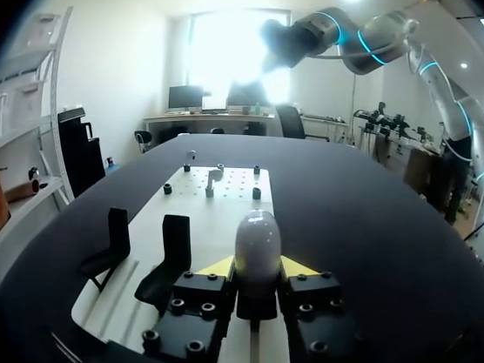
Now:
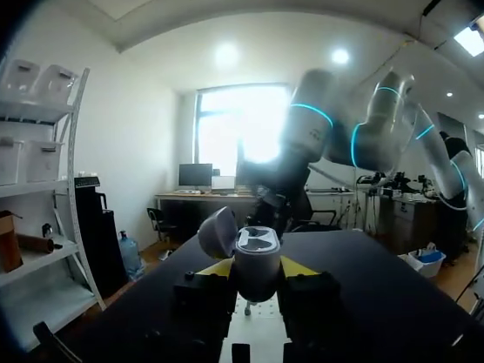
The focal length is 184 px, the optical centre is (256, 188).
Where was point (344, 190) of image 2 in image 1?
[339, 120]
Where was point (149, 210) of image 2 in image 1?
[136, 133]
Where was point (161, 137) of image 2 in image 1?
[150, 62]
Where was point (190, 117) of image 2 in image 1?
[182, 40]
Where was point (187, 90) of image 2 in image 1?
[180, 14]
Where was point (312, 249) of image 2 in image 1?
[299, 150]
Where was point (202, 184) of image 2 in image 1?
[192, 106]
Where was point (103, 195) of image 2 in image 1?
[88, 124]
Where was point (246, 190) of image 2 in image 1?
[238, 110]
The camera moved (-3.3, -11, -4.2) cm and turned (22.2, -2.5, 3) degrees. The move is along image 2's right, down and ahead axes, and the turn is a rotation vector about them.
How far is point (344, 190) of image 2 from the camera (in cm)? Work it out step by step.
In image 1: (339, 120)
Lens distortion: too large to triangulate
Estimated depth ≈ 218.9 cm
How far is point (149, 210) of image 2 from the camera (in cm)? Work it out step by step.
In image 1: (136, 133)
Lens distortion: too large to triangulate
Estimated depth ≈ 177.2 cm
